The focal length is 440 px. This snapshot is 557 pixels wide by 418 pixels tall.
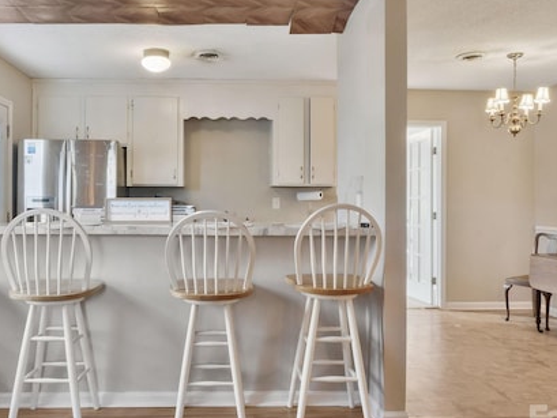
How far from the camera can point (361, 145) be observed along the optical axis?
2642mm

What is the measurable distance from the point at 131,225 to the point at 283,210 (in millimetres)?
2604

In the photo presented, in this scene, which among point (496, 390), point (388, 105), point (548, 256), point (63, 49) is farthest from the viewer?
point (548, 256)

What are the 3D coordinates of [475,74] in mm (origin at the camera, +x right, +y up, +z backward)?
(1844, 1278, -4301)

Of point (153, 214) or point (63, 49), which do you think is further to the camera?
point (63, 49)

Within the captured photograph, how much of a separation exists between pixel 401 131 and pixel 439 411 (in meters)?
1.51

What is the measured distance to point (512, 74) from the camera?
4.32 metres

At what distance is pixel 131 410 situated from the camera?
7.58ft

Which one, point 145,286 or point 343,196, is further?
point 343,196

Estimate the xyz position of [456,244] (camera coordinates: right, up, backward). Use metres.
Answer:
(1.88, -0.37, -4.90)

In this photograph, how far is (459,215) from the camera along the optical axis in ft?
16.1

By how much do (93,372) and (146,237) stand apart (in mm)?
792

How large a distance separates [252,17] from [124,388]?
91.4 inches

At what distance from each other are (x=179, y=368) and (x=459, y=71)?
11.7 ft

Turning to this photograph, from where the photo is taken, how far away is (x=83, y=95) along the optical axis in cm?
424

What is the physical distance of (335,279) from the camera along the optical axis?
210 centimetres

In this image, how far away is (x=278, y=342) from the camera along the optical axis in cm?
246

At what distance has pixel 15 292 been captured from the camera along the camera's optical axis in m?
1.99

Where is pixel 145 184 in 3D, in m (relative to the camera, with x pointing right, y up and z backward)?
(-1.37, 0.25, -4.36)

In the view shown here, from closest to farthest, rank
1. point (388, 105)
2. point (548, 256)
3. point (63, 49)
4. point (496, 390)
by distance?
point (388, 105) → point (496, 390) → point (63, 49) → point (548, 256)

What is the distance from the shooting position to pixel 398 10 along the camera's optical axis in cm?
221

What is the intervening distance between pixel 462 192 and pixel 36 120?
4.52m

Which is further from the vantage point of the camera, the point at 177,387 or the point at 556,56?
the point at 556,56
